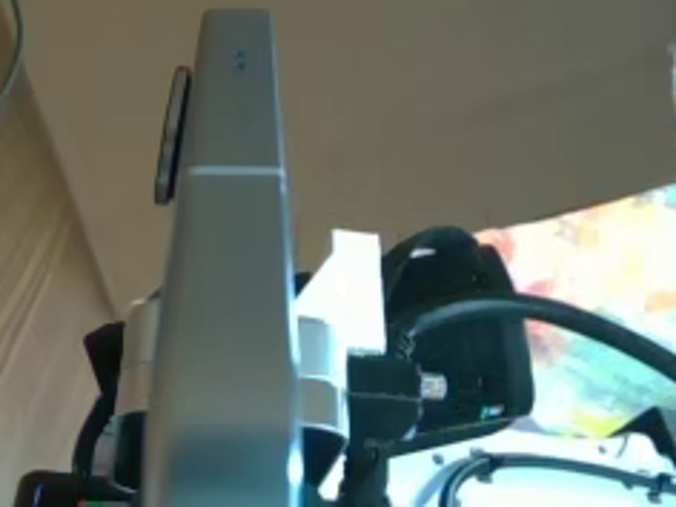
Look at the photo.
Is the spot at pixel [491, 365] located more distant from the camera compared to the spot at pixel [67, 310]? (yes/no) No
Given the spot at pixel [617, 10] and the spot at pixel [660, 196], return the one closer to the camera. Should be the spot at pixel [617, 10].
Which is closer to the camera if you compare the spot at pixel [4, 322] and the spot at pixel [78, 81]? The spot at pixel [4, 322], I think.
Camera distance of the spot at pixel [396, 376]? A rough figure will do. About 18 centimetres from the camera.
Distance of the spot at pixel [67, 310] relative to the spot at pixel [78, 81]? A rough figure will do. 24 centimetres
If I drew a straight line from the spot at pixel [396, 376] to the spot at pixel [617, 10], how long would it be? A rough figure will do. It comes to 85 centimetres.
